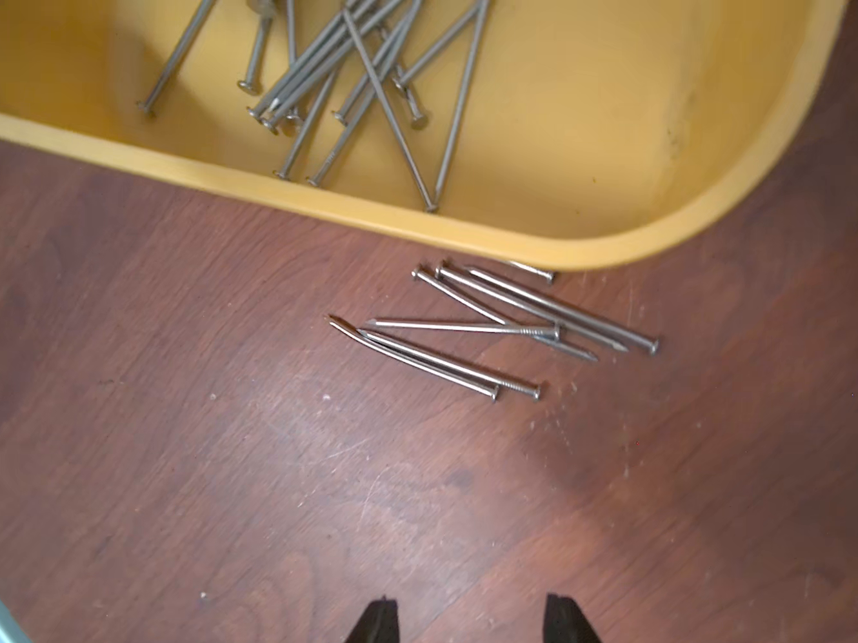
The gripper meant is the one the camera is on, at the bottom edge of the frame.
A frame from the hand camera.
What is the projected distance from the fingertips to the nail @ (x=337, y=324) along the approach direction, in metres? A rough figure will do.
0.10 metres.
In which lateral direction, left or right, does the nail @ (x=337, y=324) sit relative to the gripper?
Left, I think.
